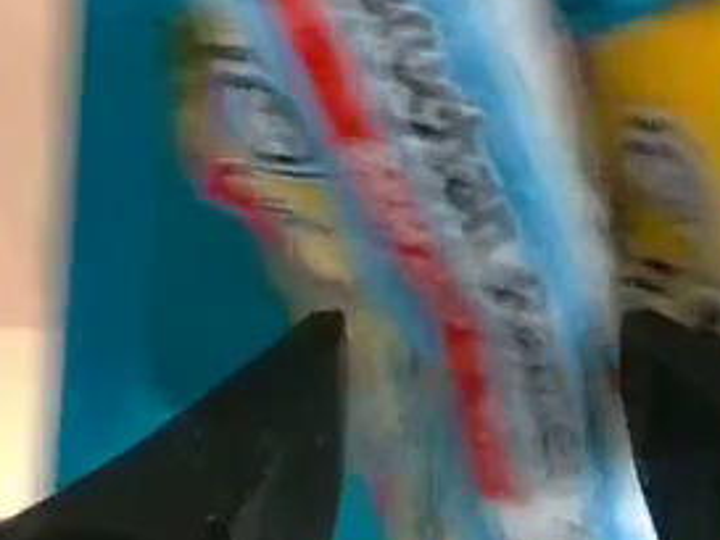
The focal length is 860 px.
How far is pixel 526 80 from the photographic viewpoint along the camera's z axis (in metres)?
0.09

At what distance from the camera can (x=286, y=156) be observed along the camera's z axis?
0.328 ft

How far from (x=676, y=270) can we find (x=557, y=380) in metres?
0.02

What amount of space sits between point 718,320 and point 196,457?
0.06 metres

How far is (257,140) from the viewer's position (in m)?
0.10

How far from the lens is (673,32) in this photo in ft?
0.32

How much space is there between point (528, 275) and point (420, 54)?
0.03 metres

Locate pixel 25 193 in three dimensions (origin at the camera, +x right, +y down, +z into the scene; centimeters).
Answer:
(-6.8, -1.6, 18.0)

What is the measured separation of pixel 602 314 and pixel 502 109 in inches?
1.02

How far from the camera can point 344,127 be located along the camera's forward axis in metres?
0.10

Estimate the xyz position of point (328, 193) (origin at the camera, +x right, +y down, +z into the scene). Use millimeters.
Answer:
(-3, -9, 99)

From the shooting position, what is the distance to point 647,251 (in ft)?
0.34

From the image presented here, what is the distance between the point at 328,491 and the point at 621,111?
55mm

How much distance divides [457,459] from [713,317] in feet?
0.11

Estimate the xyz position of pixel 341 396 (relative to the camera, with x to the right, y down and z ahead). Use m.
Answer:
(-0.002, 0.014, 0.096)

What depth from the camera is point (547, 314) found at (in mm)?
95

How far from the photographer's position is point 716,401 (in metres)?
0.08

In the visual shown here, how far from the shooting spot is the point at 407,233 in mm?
96
